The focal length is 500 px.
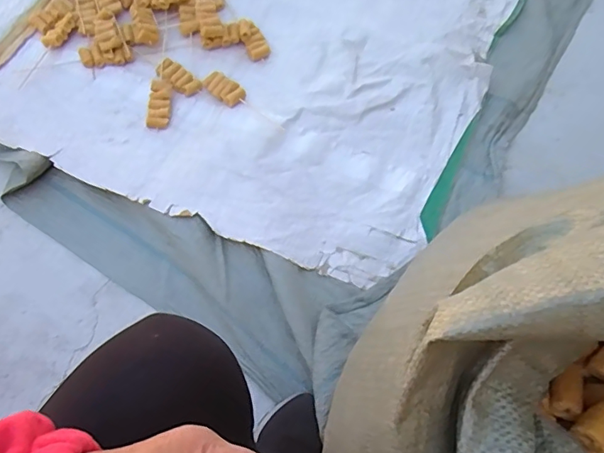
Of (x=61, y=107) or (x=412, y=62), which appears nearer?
(x=61, y=107)

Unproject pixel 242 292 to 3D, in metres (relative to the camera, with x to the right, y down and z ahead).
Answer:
(-0.096, 0.105, 0.784)

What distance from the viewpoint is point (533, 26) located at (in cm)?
113.4

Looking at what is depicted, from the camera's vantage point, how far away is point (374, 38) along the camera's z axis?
1039mm

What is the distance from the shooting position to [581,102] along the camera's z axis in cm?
108.0

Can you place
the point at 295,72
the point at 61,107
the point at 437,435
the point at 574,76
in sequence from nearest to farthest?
the point at 437,435, the point at 61,107, the point at 295,72, the point at 574,76

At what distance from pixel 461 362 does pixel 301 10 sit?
938 millimetres

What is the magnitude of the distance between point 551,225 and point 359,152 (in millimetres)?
593

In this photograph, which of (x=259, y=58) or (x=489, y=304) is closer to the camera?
(x=489, y=304)

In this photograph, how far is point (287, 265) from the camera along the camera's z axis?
0.815 metres

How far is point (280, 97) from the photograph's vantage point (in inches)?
37.28

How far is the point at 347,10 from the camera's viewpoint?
3.546ft

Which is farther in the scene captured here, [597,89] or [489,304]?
[597,89]

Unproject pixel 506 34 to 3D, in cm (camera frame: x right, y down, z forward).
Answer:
(41.8, -39.9, 111.8)

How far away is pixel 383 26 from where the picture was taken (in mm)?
1069

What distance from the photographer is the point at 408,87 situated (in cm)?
99.7

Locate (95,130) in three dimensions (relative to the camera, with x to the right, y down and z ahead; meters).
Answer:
(-0.380, -0.177, 0.880)

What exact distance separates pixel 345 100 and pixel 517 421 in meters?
0.752

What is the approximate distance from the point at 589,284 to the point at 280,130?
700mm

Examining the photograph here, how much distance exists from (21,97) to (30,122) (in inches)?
2.47

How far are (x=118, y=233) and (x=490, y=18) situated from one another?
89.6cm

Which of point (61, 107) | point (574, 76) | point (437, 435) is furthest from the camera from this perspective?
point (574, 76)

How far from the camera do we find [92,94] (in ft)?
3.016
